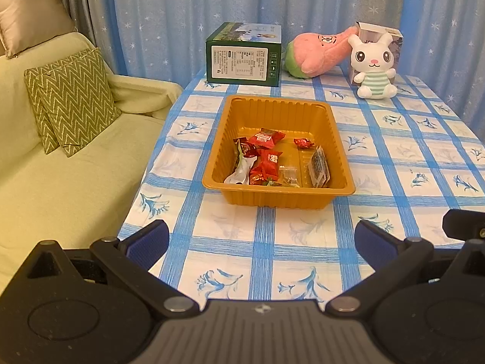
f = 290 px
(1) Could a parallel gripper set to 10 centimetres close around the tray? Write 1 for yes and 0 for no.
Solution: 0
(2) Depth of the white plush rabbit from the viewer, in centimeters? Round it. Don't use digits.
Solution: Seventy centimetres.
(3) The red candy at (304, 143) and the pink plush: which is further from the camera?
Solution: The pink plush.
